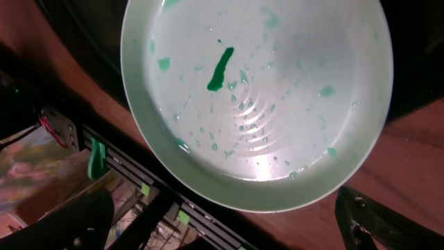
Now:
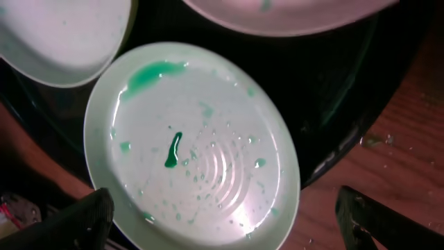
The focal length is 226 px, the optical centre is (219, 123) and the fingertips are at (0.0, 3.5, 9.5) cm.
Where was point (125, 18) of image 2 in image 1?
out of view
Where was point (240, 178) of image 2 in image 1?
[297, 109]
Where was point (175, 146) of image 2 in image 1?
[222, 65]
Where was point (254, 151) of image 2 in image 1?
[323, 76]
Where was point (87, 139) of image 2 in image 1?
[124, 53]
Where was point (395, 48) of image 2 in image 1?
out of view
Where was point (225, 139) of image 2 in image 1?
[287, 59]
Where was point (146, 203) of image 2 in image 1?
[181, 129]
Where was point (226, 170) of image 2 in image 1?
[281, 98]
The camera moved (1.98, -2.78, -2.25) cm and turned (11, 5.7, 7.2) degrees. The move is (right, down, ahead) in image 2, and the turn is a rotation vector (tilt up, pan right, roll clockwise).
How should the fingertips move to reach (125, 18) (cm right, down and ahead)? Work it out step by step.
Match in image 1: out of view, so can't triangulate
Depth ≈ 16.8 cm
Right of the camera = (x - centre x) * depth / focal length = (125 - 219) * 16.8 / 226 = -7.0 cm
Down from the camera = (y - centre y) * depth / focal length = (18 - 123) * 16.8 / 226 = -7.8 cm
Offset = (right, down, depth) - fingertips = (-7.0, -7.8, 16.8) - (0.0, 3.5, 9.5) = (-7.0, -11.3, 7.3) cm
Between the fingers? no
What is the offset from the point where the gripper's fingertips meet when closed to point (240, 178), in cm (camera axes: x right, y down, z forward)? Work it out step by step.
Match in image 1: (297, 109)
Lens distortion: small
With the camera's turn undone = (297, 109) rotated by (-11, -5.7, -7.2) degrees = (273, 144)
Shift in y = 144 - 178 = -34 px
Pixels from centre = 144 - 123 = 21 px
Depth = (focal length * move down - pixels from centre * move ahead) / shift = (226 * (-2.78) - 21 * (-2.25)) / (-34) = (-628.28 - (-47.25)) / (-34) = -581.03 / (-34) = 17.1 cm
Right of the camera = (x - centre x) * depth / focal length = (240 - 219) * 17.1 / 226 = 1.6 cm
Down from the camera = (y - centre y) * depth / focal length = (178 - 123) * 17.1 / 226 = 4.2 cm
Offset = (right, down, depth) - fingertips = (1.6, 4.2, 17.1) - (0.0, 3.5, 9.5) = (1.6, 0.7, 7.6) cm
Between the fingers? no
